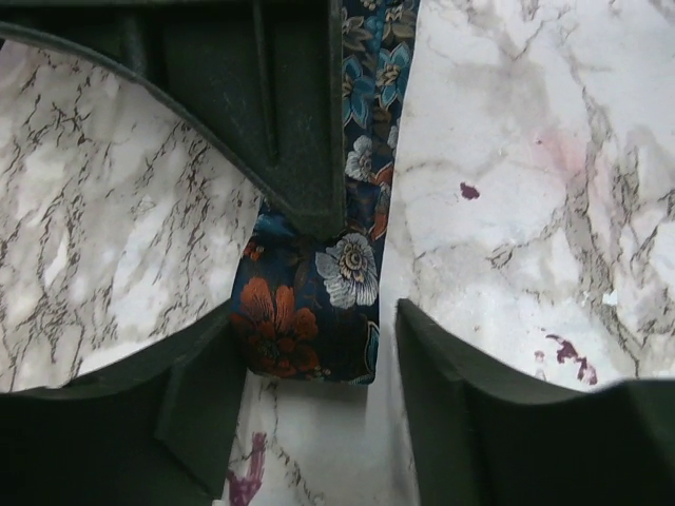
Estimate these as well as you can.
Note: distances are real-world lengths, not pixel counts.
Question: How far are pixel (190, 95) and pixel (497, 302) from each other? Tell me briefly.
Answer: About 14.0 cm, straight-line.

Question: Give me the depth of pixel (104, 290). Tell me briefly.
Answer: 15.6 cm or so.

Question: What's the length of the vector from pixel (209, 38) to pixel (198, 415)? Tell me briefly.
Answer: Close to 10.9 cm.

